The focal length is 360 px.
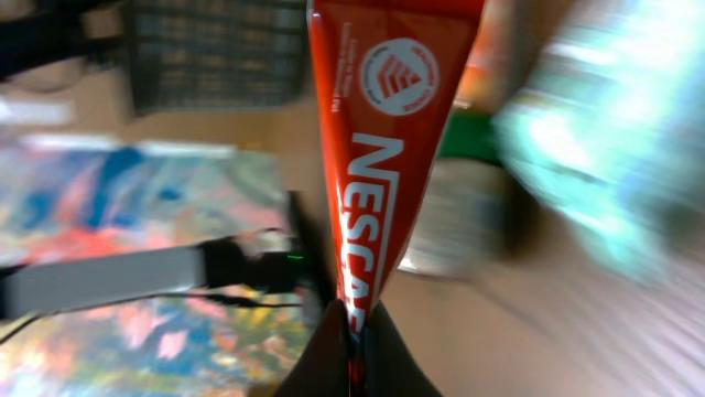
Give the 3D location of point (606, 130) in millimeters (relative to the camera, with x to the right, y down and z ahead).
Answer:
(94, -24, 129)

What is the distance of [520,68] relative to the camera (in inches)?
7.61

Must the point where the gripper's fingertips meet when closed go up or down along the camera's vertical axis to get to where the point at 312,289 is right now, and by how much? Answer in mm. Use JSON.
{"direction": "down", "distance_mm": 90}

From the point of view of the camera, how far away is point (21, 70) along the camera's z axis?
0.435m

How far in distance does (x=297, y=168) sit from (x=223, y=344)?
99.6 centimetres

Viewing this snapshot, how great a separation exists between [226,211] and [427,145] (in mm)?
1099

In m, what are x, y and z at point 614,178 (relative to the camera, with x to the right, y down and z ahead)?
(0.094, -0.007, 0.126)

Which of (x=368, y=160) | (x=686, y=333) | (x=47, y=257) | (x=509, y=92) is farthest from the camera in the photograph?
(x=47, y=257)

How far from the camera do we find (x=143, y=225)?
1.043 m

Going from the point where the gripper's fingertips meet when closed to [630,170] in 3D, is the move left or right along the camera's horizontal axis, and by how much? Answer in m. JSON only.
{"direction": "right", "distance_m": 0.096}

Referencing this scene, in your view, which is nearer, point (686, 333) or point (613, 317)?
point (686, 333)

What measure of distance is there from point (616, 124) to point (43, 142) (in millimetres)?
1125

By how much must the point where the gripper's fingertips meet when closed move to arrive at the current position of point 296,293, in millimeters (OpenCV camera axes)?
(-73, 100, 405)

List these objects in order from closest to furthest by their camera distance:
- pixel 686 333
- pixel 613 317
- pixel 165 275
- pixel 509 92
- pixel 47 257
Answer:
pixel 686 333 < pixel 613 317 < pixel 509 92 < pixel 165 275 < pixel 47 257

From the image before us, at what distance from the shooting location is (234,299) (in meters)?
0.479

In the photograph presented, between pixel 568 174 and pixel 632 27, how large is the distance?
0.055 m

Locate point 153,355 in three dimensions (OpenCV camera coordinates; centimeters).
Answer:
(-71.0, 57.6, 128.7)

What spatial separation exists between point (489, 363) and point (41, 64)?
1.934ft

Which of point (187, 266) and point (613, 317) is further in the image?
point (187, 266)

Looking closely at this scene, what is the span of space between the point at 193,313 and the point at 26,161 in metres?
0.680

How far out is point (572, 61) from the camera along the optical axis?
139 millimetres

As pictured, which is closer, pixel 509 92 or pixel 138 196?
pixel 509 92

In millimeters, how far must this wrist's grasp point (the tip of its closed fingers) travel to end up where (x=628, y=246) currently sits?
107

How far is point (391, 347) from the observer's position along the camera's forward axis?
0.070m

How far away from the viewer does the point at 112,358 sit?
48.69 inches

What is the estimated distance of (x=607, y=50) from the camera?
0.421 feet

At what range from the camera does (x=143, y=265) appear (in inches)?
17.66
